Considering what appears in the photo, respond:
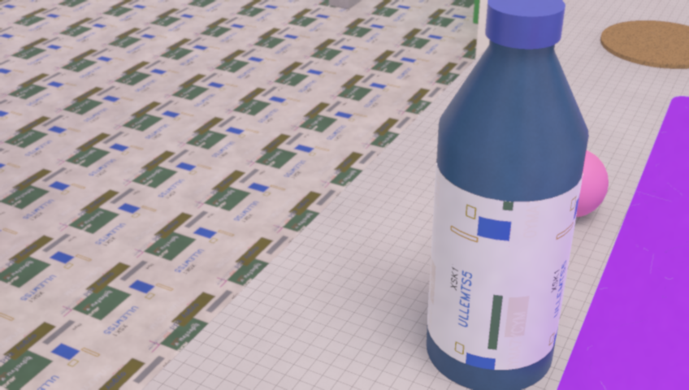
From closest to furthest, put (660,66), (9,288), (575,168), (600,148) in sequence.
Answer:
(575,168)
(600,148)
(660,66)
(9,288)

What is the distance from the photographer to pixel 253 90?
2815mm

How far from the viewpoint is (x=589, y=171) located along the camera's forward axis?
1.647ft

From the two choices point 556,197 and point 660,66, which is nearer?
point 556,197

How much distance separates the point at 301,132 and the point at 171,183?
17.59 inches

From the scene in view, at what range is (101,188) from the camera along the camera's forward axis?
2298 mm

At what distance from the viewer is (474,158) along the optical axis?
34.3 centimetres

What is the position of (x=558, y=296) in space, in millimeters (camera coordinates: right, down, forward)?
(97, 46, 387)

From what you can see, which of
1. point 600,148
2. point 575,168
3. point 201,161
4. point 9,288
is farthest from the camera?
point 201,161

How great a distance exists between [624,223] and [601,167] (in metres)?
0.040

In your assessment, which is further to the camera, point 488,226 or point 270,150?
point 270,150

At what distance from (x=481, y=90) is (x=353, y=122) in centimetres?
228.2

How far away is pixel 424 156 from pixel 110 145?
204.9 cm

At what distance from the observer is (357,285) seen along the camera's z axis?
0.473m

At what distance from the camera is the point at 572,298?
18.17 inches

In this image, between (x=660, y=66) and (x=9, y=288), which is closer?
(x=660, y=66)

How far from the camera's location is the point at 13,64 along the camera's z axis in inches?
118.63

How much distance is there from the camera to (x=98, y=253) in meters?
2.046

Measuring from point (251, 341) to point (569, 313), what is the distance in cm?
16.7

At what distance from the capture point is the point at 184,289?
1.927m

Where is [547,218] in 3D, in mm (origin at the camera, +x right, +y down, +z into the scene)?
(84, 10, 353)

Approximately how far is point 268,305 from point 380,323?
0.203 feet

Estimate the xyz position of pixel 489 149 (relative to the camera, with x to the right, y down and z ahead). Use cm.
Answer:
(5.8, -1.8, 33.9)
